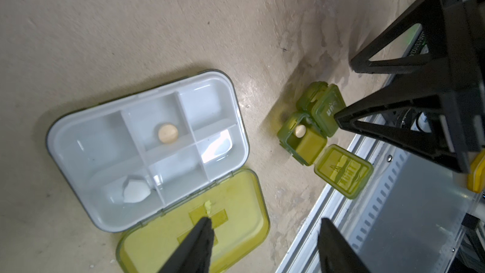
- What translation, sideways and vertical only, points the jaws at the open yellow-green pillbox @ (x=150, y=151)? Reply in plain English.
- For a straight-on approach to the open yellow-green pillbox @ (x=150, y=151), shift the end effector 70mm left and 15mm up.
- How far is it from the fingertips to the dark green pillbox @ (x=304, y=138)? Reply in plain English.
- The straight-line distance between the gripper tips and the dark green pillbox @ (x=304, y=138) is 87mm.
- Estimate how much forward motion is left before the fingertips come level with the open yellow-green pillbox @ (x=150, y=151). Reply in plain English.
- To be level with the open yellow-green pillbox @ (x=150, y=151), the gripper must still advance 36mm.
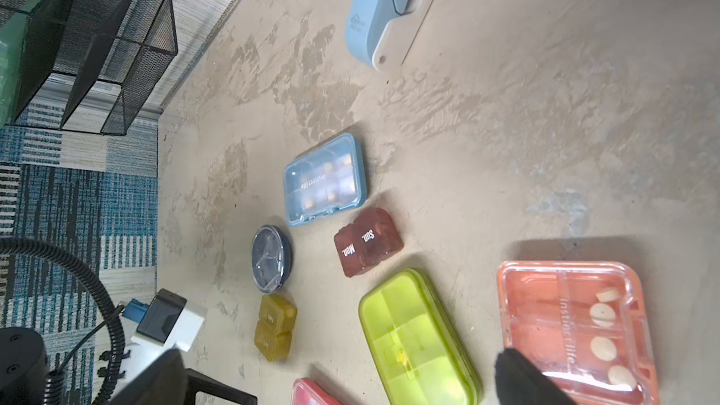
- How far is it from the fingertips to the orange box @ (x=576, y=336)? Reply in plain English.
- The straight-line distance between the gripper tips and the orange box @ (x=576, y=336) is 162mm.
